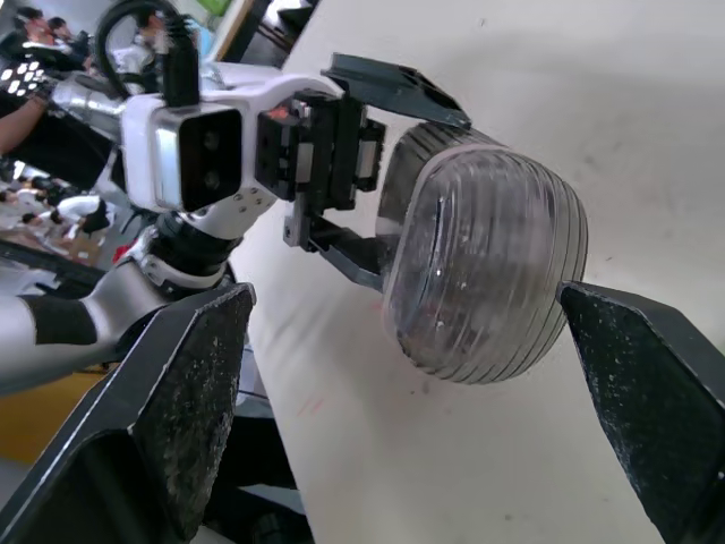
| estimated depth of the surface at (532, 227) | 112 mm |
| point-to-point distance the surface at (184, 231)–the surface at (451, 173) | 244 mm |
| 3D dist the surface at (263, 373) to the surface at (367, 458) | 164 mm |
